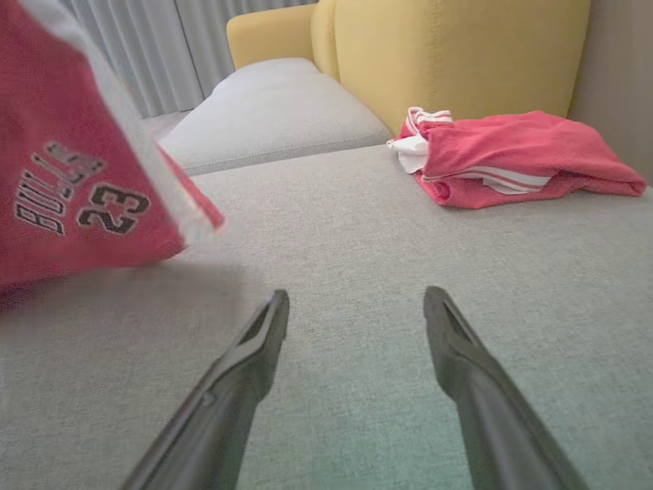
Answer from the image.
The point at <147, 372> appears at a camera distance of 7.7 inches.
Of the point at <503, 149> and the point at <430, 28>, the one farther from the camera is the point at <430, 28>.
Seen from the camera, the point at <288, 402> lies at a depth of 6.7 inches.
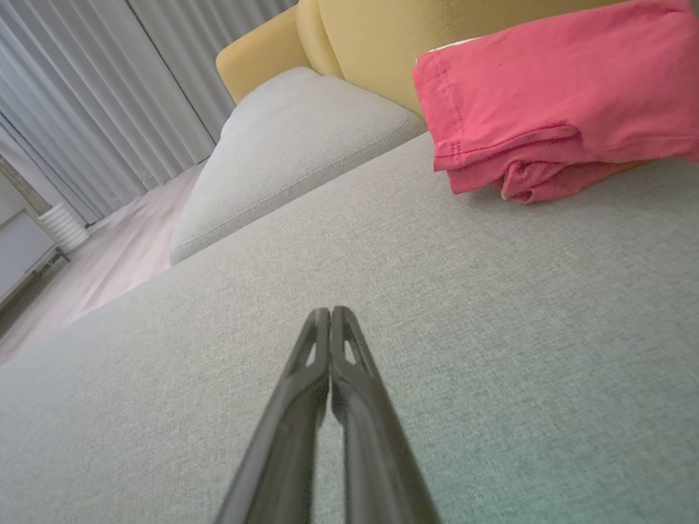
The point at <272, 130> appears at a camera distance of 36.2 inches.
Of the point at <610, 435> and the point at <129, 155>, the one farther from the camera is the point at <129, 155>.
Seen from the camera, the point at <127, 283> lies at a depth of 67.8 inches.
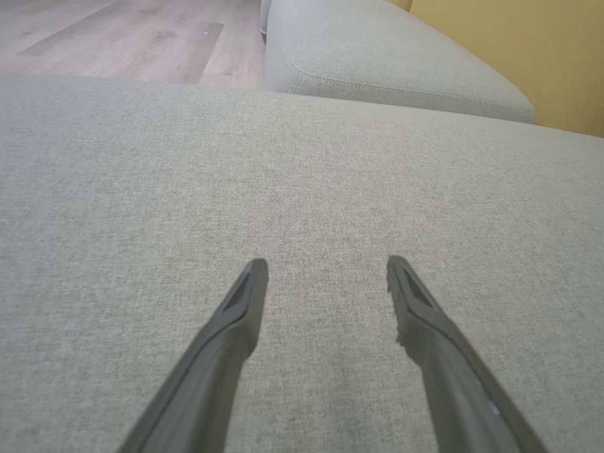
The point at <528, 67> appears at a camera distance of 27.6 inches.
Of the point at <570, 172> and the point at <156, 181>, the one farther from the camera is the point at <570, 172>.
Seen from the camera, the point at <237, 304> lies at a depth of 3.4 inches.
